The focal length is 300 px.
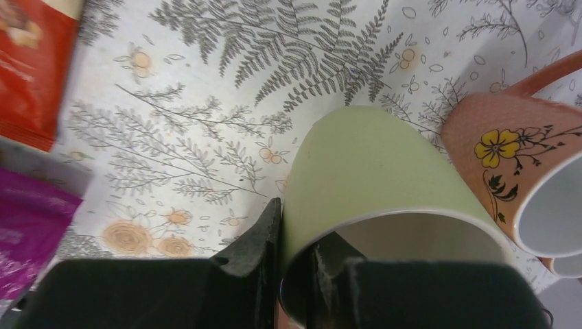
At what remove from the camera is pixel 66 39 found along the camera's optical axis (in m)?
0.166

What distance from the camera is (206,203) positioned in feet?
0.836

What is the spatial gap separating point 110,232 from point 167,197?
6.7cm

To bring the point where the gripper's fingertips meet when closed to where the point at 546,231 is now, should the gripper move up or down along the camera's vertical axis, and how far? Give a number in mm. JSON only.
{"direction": "down", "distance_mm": 20}

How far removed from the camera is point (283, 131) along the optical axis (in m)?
0.226

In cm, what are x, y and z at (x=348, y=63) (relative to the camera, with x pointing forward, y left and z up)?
(20.3, -3.8, 7.2)

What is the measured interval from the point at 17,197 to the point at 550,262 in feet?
1.187

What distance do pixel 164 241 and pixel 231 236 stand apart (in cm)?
6.2

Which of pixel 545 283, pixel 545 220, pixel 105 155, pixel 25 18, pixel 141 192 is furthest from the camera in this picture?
pixel 545 283

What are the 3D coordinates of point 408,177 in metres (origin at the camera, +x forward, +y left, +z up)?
(0.091, -0.035, -0.003)

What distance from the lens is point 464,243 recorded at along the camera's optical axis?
0.115 metres

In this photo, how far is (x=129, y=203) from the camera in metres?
0.247

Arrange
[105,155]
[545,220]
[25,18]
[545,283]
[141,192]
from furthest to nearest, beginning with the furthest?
[545,283] → [141,192] → [105,155] → [545,220] → [25,18]

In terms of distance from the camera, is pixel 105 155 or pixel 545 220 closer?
pixel 545 220

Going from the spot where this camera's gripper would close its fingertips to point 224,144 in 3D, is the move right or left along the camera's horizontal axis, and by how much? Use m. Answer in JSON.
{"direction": "left", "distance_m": 0.052}

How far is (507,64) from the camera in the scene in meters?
0.215

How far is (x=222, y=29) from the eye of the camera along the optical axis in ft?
0.604

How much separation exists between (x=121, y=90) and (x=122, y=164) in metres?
0.060

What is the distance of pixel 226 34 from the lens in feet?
0.609

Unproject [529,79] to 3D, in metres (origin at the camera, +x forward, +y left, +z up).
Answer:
(0.196, -0.157, 0.059)

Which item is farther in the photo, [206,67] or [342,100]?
[342,100]

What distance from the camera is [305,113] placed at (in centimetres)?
22.0

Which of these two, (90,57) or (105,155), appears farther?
(105,155)

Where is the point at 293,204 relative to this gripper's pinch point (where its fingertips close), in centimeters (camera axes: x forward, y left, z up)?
(-4.1, -0.1, 0.5)

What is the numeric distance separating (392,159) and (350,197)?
0.022 m

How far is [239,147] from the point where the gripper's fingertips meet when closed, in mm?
96

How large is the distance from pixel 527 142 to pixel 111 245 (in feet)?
1.059
